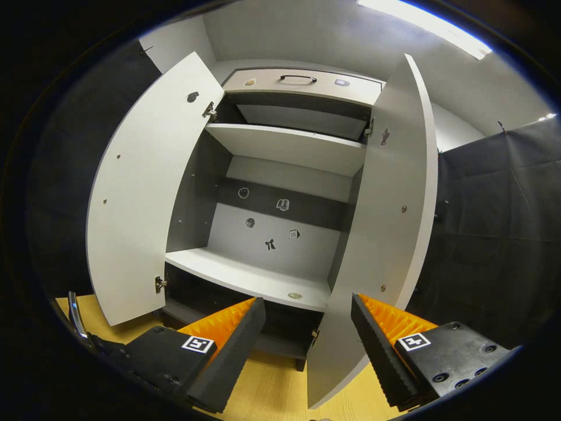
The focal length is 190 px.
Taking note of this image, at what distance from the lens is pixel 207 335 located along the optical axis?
0.267 ft

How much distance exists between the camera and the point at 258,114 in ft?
2.113

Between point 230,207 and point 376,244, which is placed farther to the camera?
point 230,207

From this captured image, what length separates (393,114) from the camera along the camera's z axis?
0.236 m

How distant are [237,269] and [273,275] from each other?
0.124 m

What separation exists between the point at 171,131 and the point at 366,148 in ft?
1.633

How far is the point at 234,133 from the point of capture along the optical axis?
20.47 inches

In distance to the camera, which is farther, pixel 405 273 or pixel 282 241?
pixel 282 241

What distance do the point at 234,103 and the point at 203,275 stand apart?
2.132 ft

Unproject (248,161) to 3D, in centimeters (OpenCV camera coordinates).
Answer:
(-13.5, -22.8, 74.3)

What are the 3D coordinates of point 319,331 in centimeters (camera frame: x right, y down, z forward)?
(9.0, 35.3, 37.8)

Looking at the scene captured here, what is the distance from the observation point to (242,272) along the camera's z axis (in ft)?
1.769

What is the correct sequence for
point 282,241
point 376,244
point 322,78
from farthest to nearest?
point 282,241 > point 322,78 > point 376,244

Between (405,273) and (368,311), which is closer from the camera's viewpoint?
(368,311)

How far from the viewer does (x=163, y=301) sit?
0.444m

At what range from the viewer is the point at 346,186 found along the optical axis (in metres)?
0.690

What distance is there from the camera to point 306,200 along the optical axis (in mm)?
704

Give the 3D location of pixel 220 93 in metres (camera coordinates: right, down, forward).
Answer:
(-0.211, -0.429, 0.478)

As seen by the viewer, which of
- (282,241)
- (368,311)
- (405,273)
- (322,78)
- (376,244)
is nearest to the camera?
(368,311)

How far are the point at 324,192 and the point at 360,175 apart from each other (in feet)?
0.654

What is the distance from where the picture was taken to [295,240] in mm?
697

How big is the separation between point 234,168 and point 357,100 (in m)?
0.545

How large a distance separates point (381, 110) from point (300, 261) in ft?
2.042
